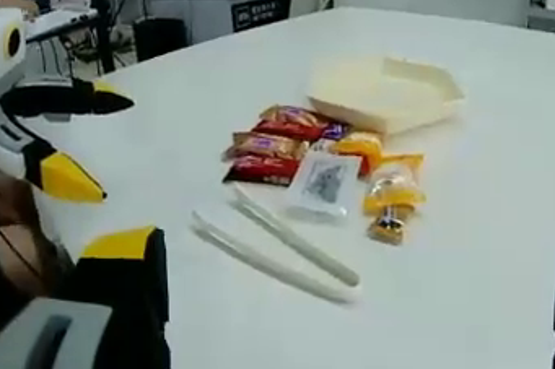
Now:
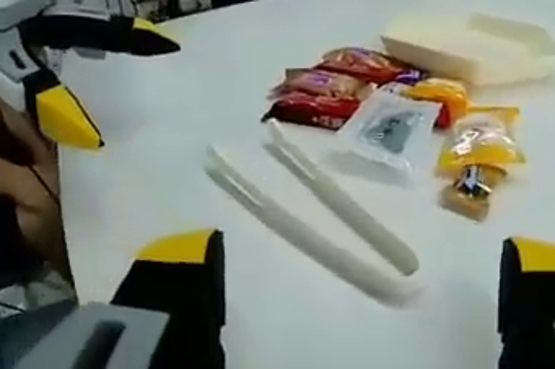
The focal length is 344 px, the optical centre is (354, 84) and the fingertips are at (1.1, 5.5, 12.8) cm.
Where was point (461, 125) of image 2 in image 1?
[378, 175]
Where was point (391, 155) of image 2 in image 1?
[328, 204]
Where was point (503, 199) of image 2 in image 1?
[413, 228]
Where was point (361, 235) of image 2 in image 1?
[316, 264]
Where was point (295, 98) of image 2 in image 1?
[247, 161]
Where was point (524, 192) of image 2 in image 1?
[428, 223]
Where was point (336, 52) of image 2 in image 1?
[270, 111]
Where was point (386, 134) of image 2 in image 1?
[323, 187]
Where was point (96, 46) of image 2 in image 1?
[63, 110]
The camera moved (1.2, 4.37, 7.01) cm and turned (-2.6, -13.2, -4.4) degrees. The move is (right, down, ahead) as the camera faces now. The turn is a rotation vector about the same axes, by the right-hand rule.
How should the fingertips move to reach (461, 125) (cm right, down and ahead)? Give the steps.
Match in image 1: (378, 175)
Lens distortion: small
Without the rotation = (378, 175) rotated by (2.6, 13.2, 4.4) degrees = (453, 167)
Shift in y = 167 - 125 = 42 px
Pixels from centre = 167 - 84 = 83 px
Depth = (focal length * move down - pixels from centre * move ahead) / shift = (344 * 4.37 - 83 * 7.01) / 42 = (1503.28 - 581.83) / 42 = 921.45 / 42 = 21.9 cm
Right of the camera ~ 7.1 cm
Down from the camera ~ 2.7 cm
From the fingertips = (right, down, depth) - fingertips = (7.1, 2.7, 21.9) - (1.1, 5.5, 12.8) = (6.0, -2.8, 9.1) cm
Between the fingers? no
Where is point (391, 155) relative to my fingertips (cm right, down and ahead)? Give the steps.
Match in image 1: (328, 204)
Lens distortion: too large to triangulate
Depth by eye ~ 19.7 cm
Right of the camera = (x - centre x) * depth / focal length = (391 - 354) * 19.7 / 344 = 2.1 cm
Down from the camera = (y - centre y) * depth / focal length = (155 - 84) * 19.7 / 344 = 4.1 cm
From the fingertips = (right, down, depth) - fingertips = (2.1, 4.1, 19.7) - (1.1, 5.5, 12.8) = (1.0, -1.4, 6.9) cm
Between the fingers? no
